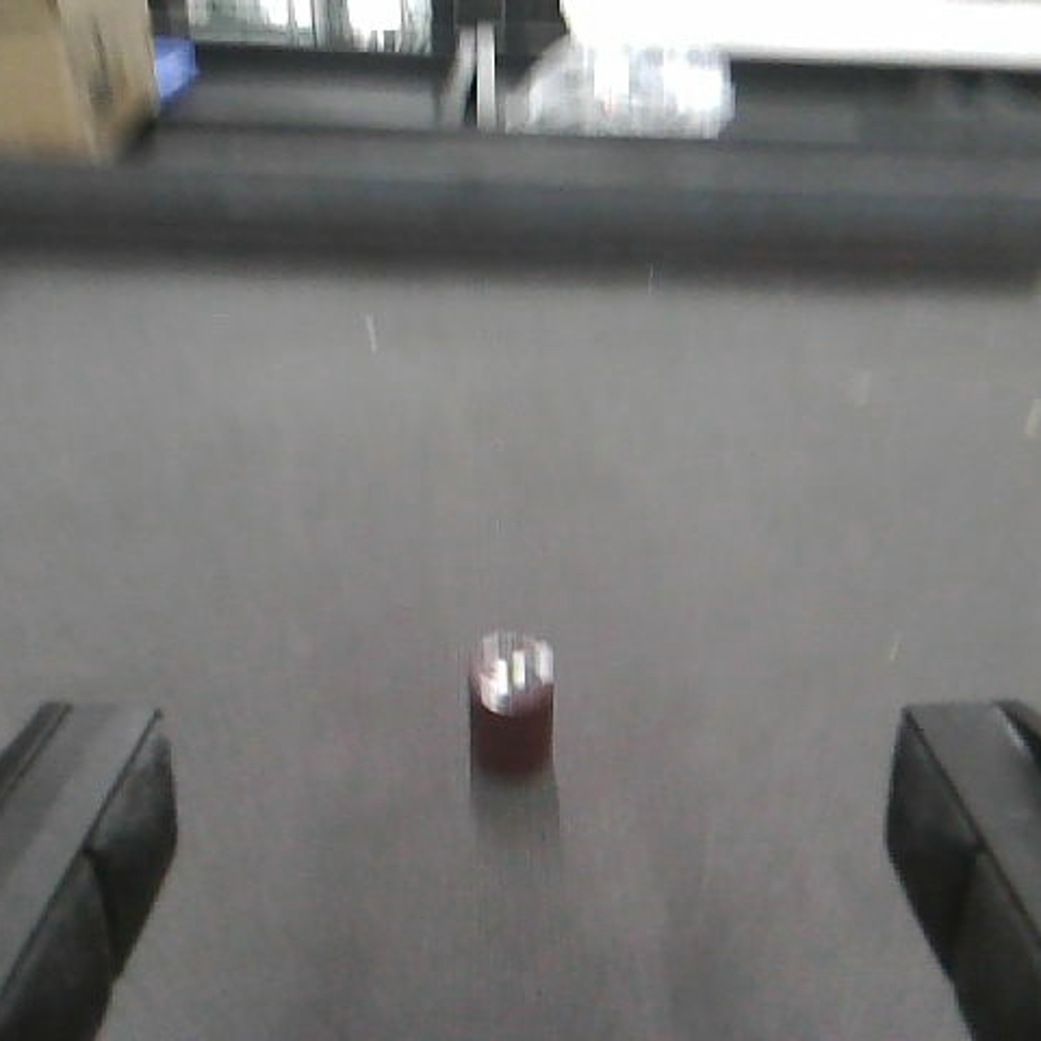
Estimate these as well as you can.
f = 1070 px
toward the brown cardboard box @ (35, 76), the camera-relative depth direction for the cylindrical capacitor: farther
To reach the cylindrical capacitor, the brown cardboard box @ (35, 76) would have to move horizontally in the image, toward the right.
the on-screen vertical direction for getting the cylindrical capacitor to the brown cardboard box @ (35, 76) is up
